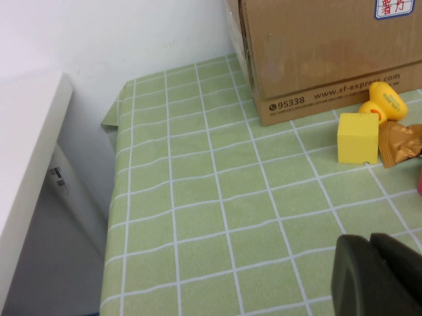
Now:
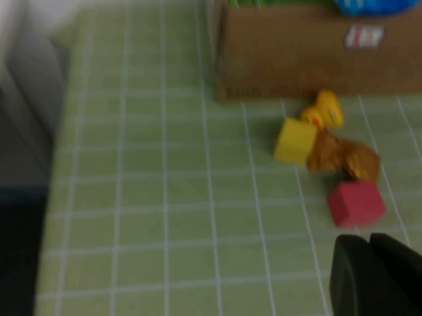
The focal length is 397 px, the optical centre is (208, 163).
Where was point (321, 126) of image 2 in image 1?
[383, 117]
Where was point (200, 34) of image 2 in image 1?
[235, 78]
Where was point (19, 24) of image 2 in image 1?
[71, 116]
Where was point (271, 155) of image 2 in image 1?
[335, 160]
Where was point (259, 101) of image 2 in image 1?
[308, 115]
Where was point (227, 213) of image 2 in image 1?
[298, 225]
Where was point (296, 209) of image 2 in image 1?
[381, 206]
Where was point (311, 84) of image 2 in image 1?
[360, 81]
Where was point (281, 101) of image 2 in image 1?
[333, 110]
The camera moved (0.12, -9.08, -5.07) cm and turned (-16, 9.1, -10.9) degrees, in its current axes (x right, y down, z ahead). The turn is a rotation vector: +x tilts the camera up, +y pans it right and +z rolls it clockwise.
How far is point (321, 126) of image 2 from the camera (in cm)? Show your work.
Match in image 1: (383, 117)
Lens distortion: small
With the camera's turn undone = (383, 117) rotated by (16, -9.1, 10.9) degrees = (336, 34)
Shift in y = 34 - 126 = -92 px
Pixels from centre = 34 - 163 = -129 px
Depth = (focal length * move down - pixels from centre * move ahead) / shift = (397 * (-9.08) - (-129) * (-5.07)) / (-92) = (-3604.76 - 654.03) / (-92) = -4258.79 / (-92) = 46.3 cm
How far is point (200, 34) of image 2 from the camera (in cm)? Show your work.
Match in image 1: (235, 78)
Lens distortion: small
With the camera's turn undone = (235, 78) rotated by (16, -9.1, 10.9) degrees = (200, -47)
Shift in y = -47 - 34 = -81 px
Pixels from centre = -47 - 163 = -210 px
Depth = (focal length * move down - pixels from centre * move ahead) / shift = (397 * (-9.08) - (-210) * (-5.07)) / (-81) = (-3604.76 - 1064.7) / (-81) = -4669.46 / (-81) = 57.6 cm
